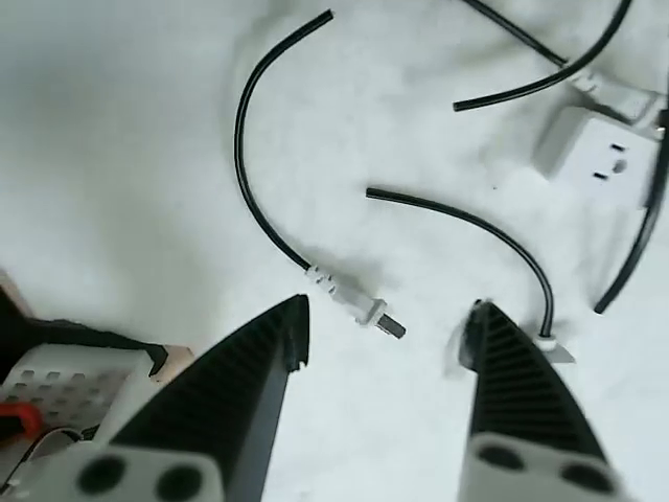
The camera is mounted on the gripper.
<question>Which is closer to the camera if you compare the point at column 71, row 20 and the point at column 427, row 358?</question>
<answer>The point at column 71, row 20.</answer>
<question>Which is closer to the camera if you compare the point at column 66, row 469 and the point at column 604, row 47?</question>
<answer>The point at column 66, row 469.</answer>
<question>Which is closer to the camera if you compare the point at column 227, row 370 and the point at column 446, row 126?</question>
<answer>The point at column 227, row 370.</answer>
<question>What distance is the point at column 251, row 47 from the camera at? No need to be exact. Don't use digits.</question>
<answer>Eighteen centimetres.</answer>
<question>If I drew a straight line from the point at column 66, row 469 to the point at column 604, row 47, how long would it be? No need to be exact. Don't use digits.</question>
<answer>Twenty-one centimetres.</answer>
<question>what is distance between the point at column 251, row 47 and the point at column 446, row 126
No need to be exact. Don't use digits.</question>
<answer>Nine centimetres.</answer>
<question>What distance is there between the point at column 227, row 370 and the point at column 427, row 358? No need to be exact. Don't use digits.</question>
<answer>Sixteen centimetres.</answer>
